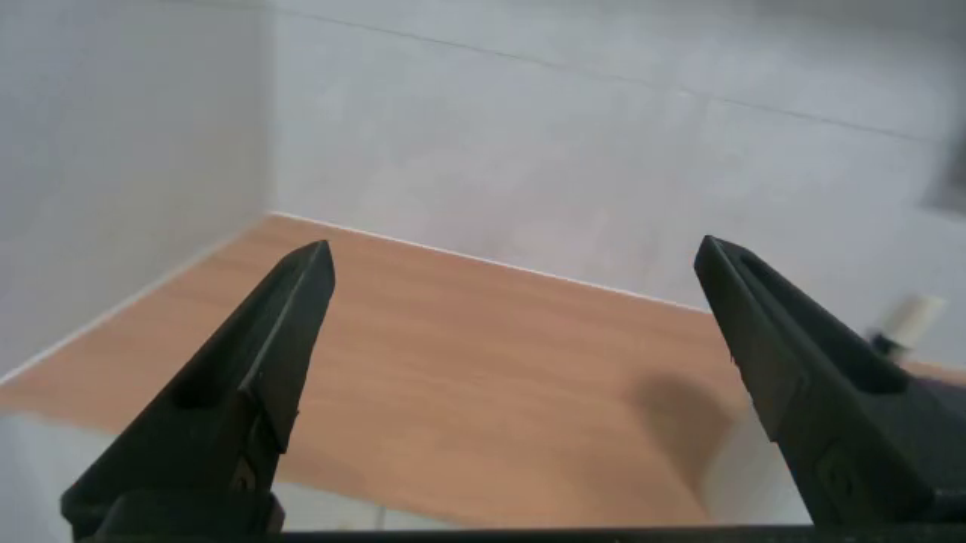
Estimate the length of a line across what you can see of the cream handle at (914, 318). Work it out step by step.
Actual size ≈ 7.2 cm
Opposite edges: (898, 305), (927, 329)
Size in the image = √((927 - 898)² + (329 - 305)²) = 38 px
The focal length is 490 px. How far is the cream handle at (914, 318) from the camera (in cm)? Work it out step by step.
Depth = focal length · actual size / size in the image = 490 · 7.2 / 38 = 92.8 cm
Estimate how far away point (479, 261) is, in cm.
102.1
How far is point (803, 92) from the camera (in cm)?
79.4
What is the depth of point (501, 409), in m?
0.663
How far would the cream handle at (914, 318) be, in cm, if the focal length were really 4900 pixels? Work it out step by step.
Depth = focal length · actual size / size in the image = 4900 · 7.2 / 38 = 928.4 cm
